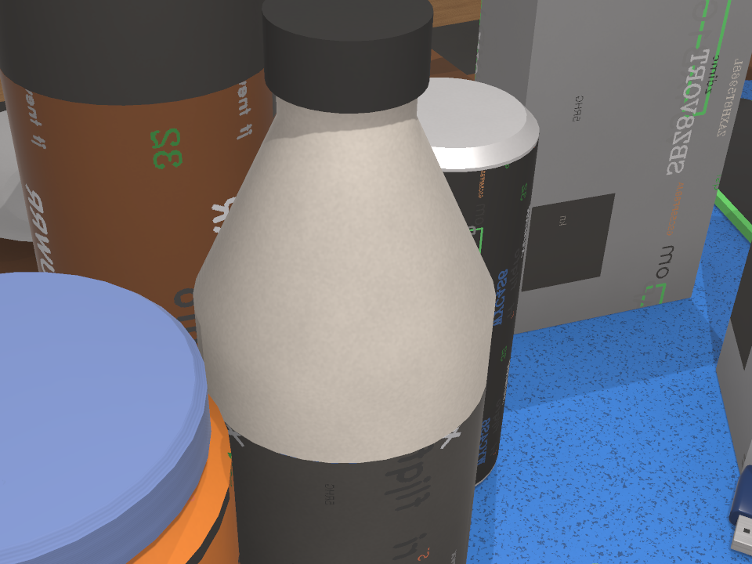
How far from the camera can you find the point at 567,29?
0.354m

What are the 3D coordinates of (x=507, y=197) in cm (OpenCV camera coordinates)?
(3.6, -2.3, 28.7)

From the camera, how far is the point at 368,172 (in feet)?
0.606

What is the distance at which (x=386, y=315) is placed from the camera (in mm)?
190

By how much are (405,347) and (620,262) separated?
25.2 cm

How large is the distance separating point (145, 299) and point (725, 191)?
38.1 cm

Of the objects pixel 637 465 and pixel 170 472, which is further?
pixel 637 465

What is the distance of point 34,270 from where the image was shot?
1.504 feet

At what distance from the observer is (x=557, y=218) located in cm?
40.0

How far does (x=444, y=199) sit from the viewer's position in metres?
0.198

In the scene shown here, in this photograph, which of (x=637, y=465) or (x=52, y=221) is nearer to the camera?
(x=52, y=221)

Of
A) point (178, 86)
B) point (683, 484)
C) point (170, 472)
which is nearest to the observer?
point (170, 472)

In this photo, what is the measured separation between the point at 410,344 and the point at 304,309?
0.021 m

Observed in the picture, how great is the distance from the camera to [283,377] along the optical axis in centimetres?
19.3

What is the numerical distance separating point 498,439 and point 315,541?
149 millimetres

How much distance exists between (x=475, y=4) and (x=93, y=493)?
238.6cm

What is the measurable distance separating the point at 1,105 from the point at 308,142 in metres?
0.458

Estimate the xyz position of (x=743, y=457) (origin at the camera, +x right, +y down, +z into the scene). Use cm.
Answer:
(12.8, 6.1, 36.3)

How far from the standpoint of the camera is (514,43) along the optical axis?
0.365 metres

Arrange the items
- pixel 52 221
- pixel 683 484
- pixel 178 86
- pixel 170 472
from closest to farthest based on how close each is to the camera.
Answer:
pixel 170 472 < pixel 178 86 < pixel 52 221 < pixel 683 484

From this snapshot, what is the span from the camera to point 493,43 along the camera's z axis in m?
0.381

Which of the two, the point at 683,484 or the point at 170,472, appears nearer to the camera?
the point at 170,472

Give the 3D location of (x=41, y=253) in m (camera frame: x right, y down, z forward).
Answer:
(-0.096, -0.008, 0.300)
